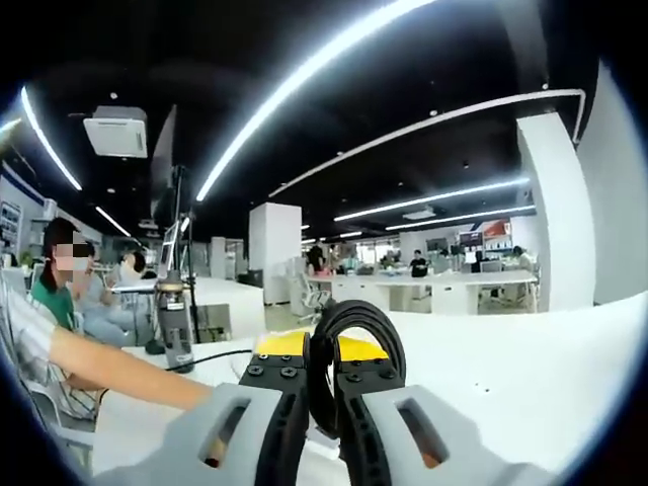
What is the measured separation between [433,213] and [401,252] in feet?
4.335

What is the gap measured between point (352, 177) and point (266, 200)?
224.6 cm

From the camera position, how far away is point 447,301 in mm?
1982

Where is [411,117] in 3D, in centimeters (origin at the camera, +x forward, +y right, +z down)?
(225.4, 115.7, -162.1)

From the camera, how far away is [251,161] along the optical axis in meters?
3.386

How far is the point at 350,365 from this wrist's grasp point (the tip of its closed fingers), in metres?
0.050

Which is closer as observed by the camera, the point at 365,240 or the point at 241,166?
the point at 241,166

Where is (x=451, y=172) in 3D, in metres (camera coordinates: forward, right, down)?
(3.350, 2.426, -1.328)

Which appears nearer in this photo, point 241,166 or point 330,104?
point 330,104

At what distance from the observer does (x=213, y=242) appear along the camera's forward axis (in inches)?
198.13

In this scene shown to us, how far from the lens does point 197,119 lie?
2129mm

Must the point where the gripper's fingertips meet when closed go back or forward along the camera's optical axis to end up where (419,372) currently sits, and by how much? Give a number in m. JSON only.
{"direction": "forward", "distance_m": 0.261}

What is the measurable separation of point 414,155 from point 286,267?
11.135 feet

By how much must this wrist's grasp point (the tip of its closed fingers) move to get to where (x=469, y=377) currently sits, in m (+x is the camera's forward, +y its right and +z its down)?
(0.178, 0.301, 0.229)

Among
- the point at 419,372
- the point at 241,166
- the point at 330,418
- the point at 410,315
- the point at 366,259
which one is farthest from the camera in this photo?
the point at 366,259

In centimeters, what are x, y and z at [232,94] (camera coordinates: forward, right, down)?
(184.6, -101.8, -168.8)

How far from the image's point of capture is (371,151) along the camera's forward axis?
3138 millimetres

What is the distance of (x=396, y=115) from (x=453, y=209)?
11.194 feet

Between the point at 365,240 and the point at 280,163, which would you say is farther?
the point at 365,240

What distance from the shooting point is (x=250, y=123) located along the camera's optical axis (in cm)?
211.7

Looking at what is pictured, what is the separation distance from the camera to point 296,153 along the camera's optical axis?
323.4cm

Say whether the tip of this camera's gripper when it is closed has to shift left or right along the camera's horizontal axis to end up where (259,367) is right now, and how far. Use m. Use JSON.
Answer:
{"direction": "left", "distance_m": 0.037}

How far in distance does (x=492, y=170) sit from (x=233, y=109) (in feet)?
14.484

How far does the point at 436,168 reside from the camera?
333.9 centimetres

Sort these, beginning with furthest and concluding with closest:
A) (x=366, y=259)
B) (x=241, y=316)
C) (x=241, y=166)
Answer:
(x=366, y=259) > (x=241, y=166) > (x=241, y=316)

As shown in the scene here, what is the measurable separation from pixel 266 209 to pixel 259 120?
9.511ft

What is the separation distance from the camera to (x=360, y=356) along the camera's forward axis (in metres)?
0.083
